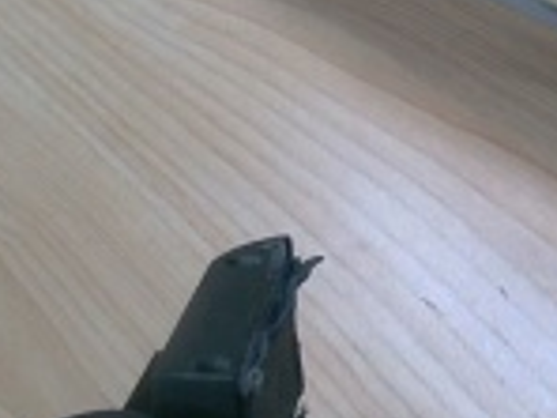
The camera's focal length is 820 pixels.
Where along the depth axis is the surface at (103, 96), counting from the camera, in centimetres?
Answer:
26.9 cm
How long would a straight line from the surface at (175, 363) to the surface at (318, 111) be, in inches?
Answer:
6.6 in
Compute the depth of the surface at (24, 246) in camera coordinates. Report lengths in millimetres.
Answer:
245 mm
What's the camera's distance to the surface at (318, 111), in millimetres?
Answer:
238 mm
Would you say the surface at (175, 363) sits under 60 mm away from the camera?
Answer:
nope
